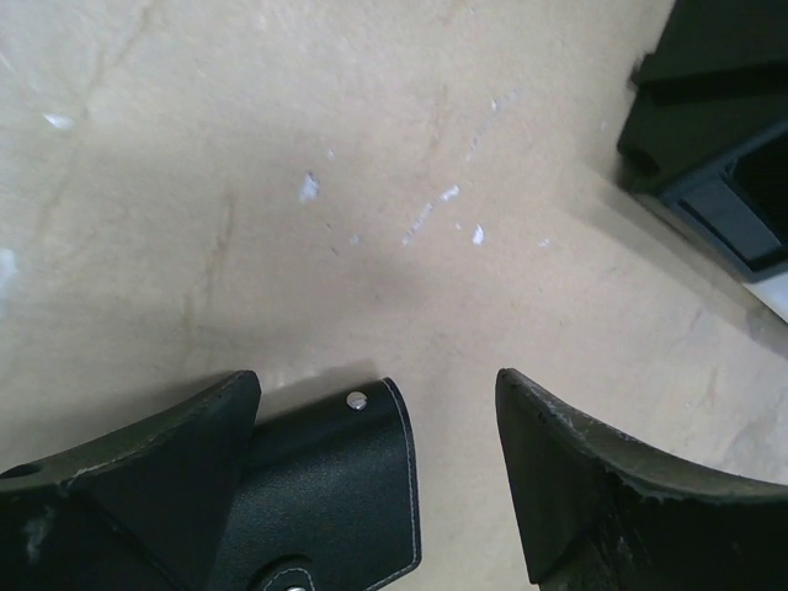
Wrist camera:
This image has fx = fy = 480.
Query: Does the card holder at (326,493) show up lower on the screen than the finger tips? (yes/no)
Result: yes
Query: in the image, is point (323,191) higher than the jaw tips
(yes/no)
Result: yes
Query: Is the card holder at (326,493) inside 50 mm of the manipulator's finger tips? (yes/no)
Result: yes
